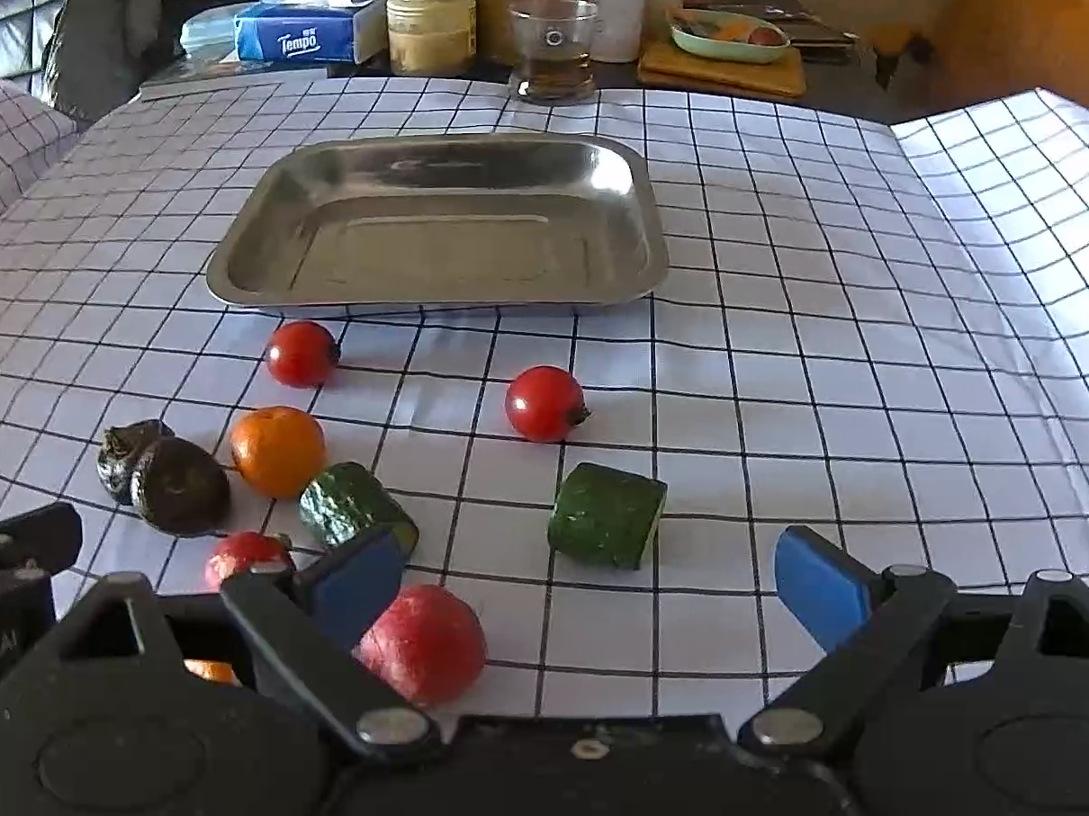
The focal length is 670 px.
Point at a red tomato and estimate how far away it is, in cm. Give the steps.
Location: (544, 402)
Edge pixels: (514, 428), (574, 379)
Size in pixels = √((574 - 514)² + (428 - 379)²) = 77 px
True size ≈ 3.4 cm
Distance from the camera = focal length · true size / size in pixels = 670 · 3.4 / 77 = 29.6 cm
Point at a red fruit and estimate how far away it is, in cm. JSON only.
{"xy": [244, 549], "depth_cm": 21.3}
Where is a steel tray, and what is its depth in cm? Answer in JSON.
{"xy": [504, 216], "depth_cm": 43.5}
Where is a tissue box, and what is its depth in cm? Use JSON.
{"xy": [269, 29], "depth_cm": 58.3}
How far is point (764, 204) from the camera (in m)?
0.470
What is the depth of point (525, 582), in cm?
25.1
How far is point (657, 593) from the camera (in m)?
0.251
